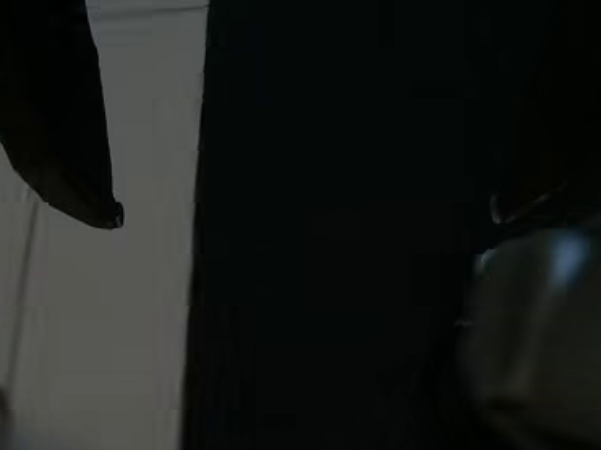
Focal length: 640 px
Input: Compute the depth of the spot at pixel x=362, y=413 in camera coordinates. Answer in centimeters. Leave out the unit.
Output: 56.1
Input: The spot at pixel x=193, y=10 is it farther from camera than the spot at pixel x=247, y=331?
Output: Yep
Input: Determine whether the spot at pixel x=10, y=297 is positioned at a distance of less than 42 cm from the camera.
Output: Nope
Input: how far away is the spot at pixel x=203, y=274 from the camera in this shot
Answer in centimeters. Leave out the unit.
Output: 62.4
